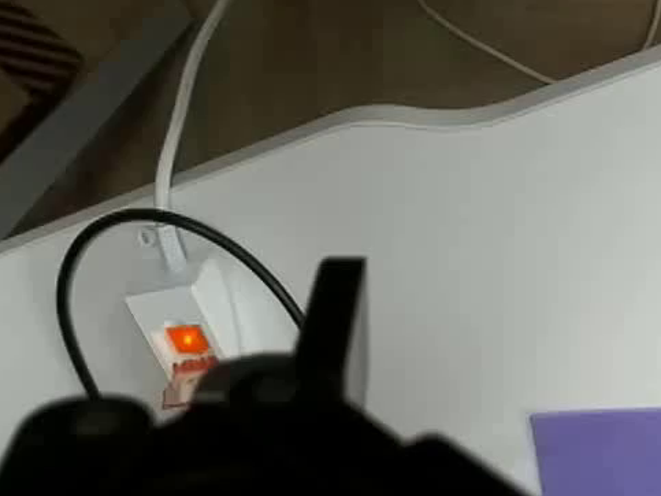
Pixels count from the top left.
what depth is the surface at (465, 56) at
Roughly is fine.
Around 128 centimeters.
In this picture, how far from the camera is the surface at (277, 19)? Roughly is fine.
It's 132 centimeters away.
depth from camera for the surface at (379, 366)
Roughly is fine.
Roughly 65 centimeters from the viewpoint.
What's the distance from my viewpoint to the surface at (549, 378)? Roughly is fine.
I'd say 62 centimeters.
